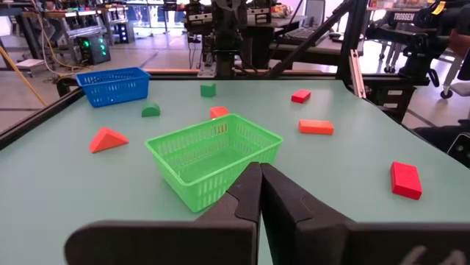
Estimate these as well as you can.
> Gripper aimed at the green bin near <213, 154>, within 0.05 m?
no
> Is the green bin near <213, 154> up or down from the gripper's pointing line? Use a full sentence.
For pointing at the green bin near <213, 154>, the required vertical shift in the gripper frame is down.
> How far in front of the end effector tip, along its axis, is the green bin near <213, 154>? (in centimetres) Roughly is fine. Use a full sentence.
The green bin near <213, 154> lies ahead of the gripper tips, along the gripper axis, by 25 cm.
